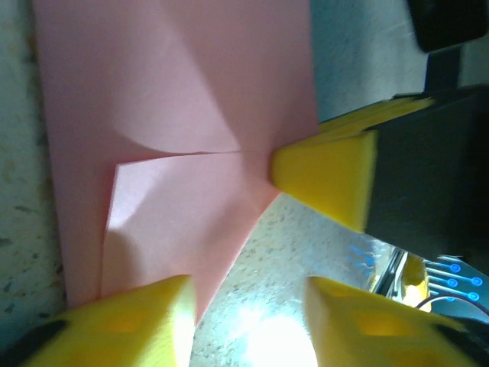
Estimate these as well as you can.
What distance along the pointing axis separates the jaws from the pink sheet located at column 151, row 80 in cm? Approximately 2.1 cm
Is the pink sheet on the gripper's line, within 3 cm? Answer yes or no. No
